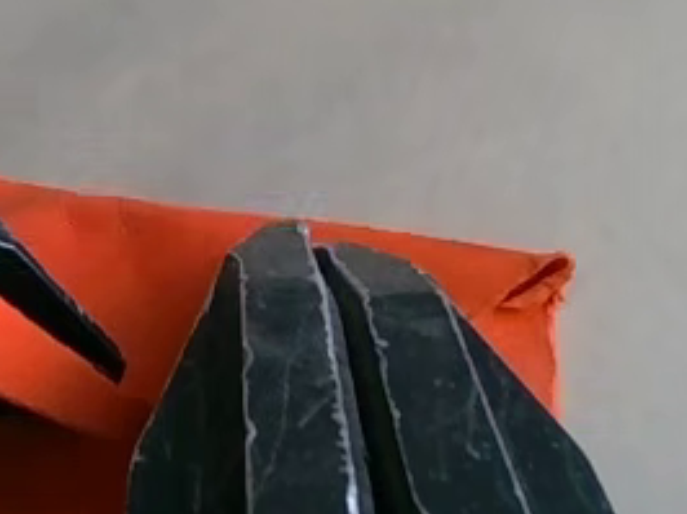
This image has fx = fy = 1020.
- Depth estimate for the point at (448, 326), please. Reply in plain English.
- It's about 77 mm away.
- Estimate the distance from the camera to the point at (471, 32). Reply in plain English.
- 139 mm, roughly.
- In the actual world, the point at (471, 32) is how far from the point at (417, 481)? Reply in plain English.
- ~89 mm
